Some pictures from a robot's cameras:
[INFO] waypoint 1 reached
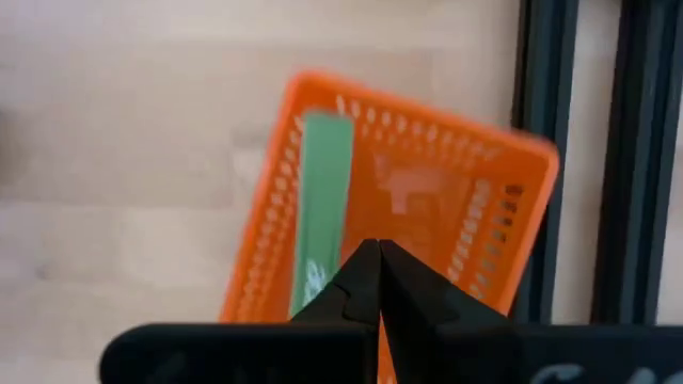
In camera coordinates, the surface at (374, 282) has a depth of 0.075 metres.
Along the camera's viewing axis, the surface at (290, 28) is 0.186 metres out.
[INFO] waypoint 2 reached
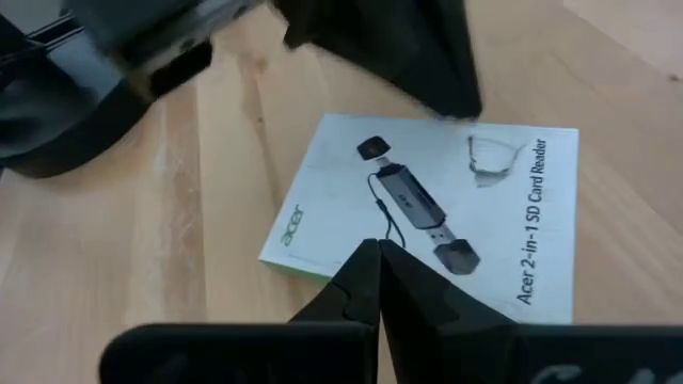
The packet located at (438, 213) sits 0.134 metres from the camera.
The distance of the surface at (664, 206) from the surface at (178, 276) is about 0.215 metres.
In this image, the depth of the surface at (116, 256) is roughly 0.200 metres.
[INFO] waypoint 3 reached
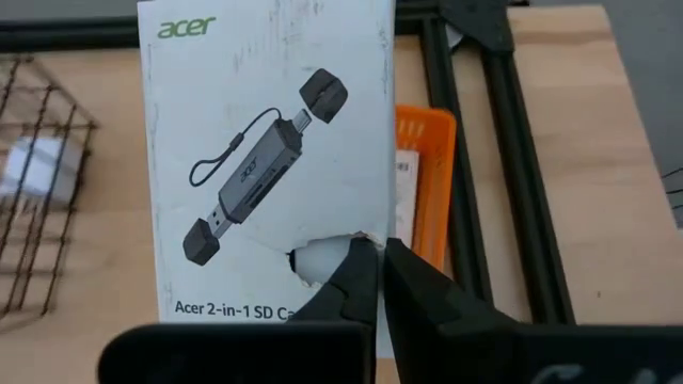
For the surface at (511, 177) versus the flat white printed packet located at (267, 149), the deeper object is the surface at (511, 177).
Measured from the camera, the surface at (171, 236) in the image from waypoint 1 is 0.198 metres away.
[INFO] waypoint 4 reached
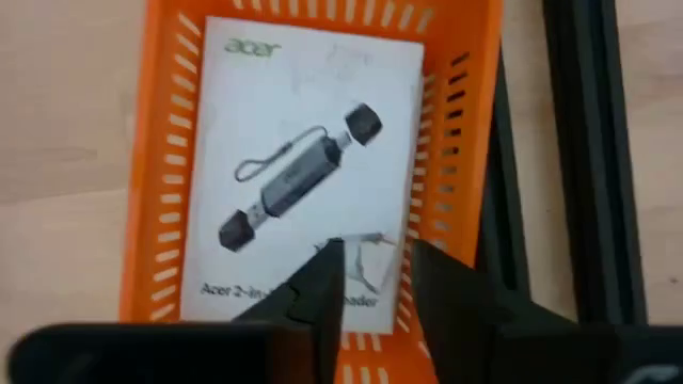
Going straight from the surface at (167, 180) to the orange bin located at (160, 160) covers 0.009 metres.
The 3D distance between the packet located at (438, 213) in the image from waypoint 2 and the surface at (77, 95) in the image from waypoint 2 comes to 0.285 metres.
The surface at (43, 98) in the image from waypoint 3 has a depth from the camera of 0.307 metres.
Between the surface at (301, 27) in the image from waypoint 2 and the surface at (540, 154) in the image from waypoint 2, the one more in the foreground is the surface at (301, 27) in the image from waypoint 2.
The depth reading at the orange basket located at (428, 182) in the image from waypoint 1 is 0.189 metres.
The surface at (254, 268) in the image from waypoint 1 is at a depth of 0.148 metres.
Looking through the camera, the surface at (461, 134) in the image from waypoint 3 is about 0.290 metres away.
